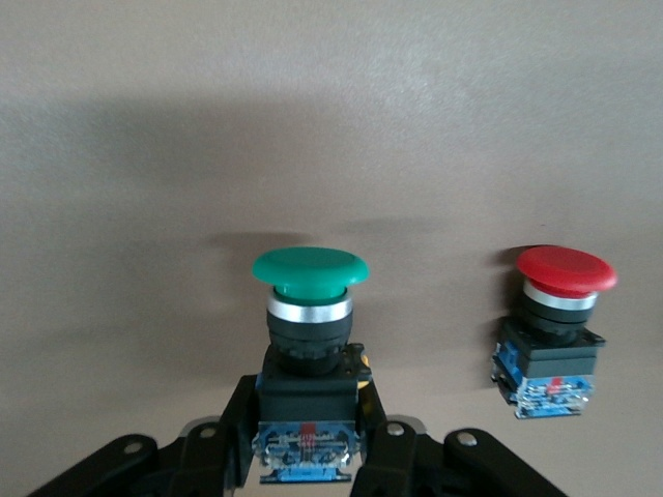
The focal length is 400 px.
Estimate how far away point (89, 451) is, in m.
0.20
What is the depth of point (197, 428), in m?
0.12
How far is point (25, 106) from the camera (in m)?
0.15
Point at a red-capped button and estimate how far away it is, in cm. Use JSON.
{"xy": [567, 273], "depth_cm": 16.5}
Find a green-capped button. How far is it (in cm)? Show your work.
Pixel: (303, 273)
Edge pixels: (253, 273), (368, 273)
Apparent span = 368 - 253 = 115 px
Physical span: about 3.8 cm
Distance from the camera = focal length * physical span / apparent span = 400 * 3.8 / 115 = 13.2 cm
